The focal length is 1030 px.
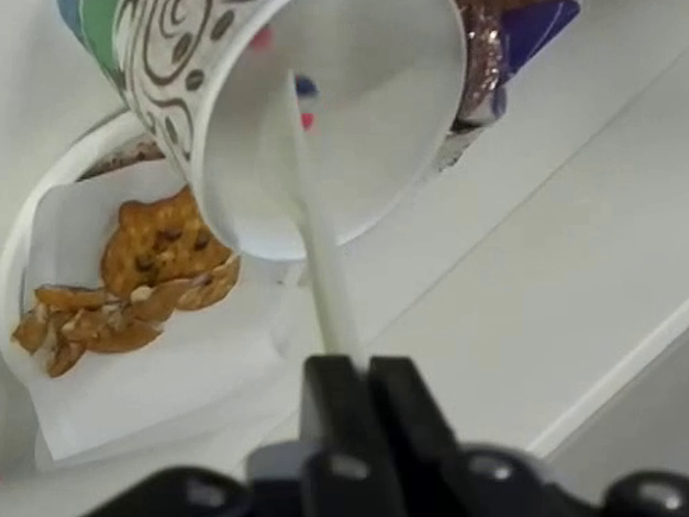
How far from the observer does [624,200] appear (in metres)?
0.550

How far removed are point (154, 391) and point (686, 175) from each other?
0.291 metres

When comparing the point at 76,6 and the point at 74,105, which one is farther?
the point at 74,105

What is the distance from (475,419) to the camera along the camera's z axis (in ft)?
1.683

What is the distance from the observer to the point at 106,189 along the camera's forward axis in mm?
370

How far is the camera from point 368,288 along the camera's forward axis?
524 mm

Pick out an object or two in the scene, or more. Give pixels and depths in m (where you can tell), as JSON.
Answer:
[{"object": "patterned paper cup", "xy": [180, 31], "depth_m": 0.264}, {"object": "white plastic spoon", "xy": [322, 270]}, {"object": "cookie plate", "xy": [14, 268], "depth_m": 0.359}]

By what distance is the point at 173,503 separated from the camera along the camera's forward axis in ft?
0.379

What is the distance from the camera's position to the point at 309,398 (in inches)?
6.26

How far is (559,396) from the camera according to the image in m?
0.506

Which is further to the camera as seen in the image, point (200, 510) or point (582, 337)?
point (582, 337)

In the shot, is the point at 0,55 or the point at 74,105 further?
the point at 74,105

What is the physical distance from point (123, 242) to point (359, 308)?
0.175m

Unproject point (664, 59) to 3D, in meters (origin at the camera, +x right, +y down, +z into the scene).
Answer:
(0.161, -0.102, 0.576)

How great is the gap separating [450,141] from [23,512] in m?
0.251

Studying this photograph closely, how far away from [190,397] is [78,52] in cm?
15.6

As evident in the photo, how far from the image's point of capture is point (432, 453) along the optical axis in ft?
0.460

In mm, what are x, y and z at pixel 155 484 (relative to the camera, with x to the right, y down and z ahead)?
(-22, 27, 119)
